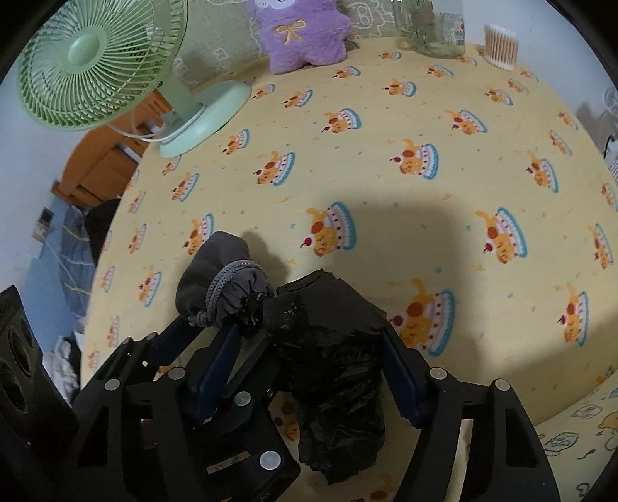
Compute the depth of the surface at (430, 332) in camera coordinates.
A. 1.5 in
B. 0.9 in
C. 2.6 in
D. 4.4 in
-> D. 4.4 in
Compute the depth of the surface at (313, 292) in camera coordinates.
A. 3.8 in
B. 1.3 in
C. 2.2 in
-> A. 3.8 in
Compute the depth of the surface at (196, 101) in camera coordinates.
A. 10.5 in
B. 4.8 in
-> A. 10.5 in
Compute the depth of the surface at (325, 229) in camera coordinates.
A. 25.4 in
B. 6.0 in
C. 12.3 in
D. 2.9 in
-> B. 6.0 in
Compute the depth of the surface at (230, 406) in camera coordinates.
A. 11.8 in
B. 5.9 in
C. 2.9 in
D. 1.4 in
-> C. 2.9 in
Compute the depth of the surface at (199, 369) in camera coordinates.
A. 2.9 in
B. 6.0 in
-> A. 2.9 in
